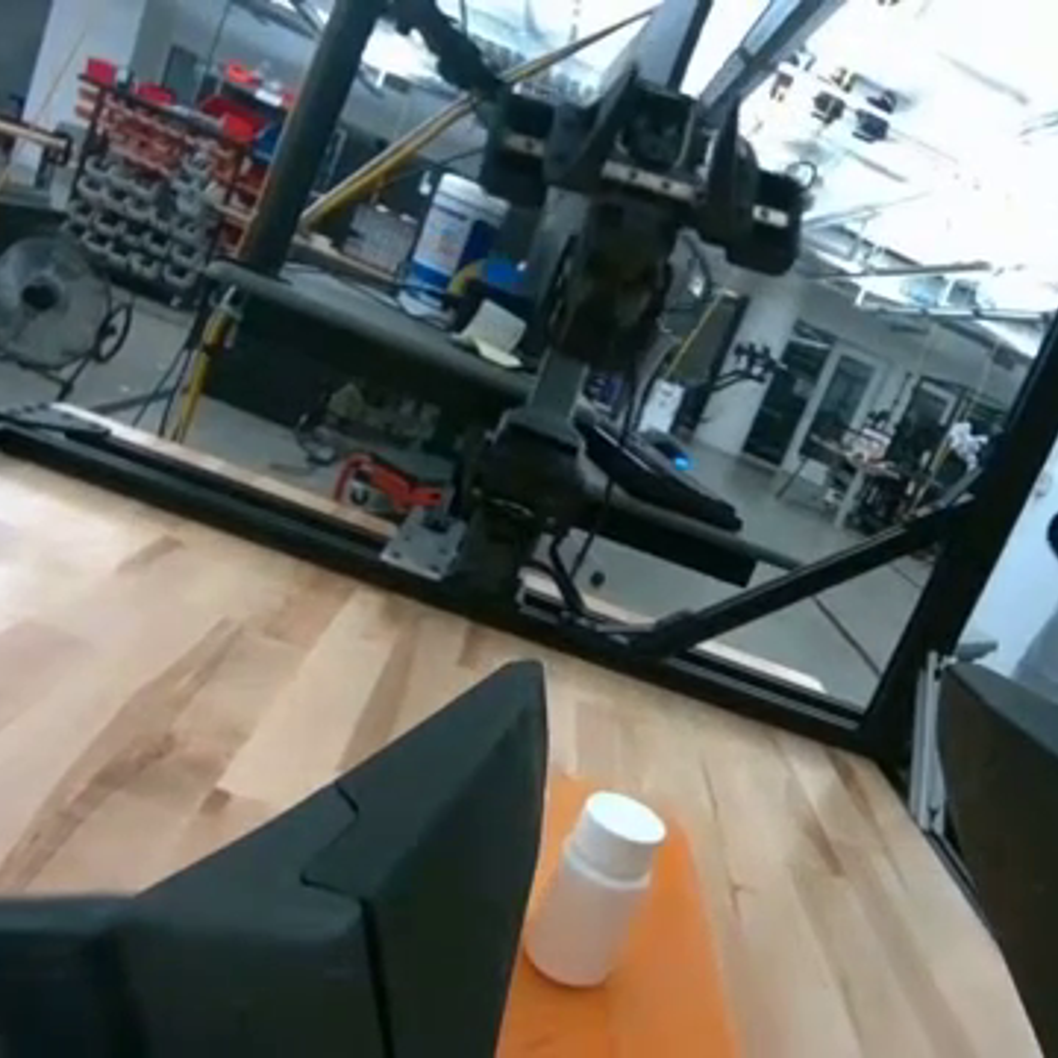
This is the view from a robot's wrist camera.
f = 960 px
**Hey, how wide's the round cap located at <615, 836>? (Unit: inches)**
about 1.3 inches

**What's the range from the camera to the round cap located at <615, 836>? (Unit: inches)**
about 15.4 inches

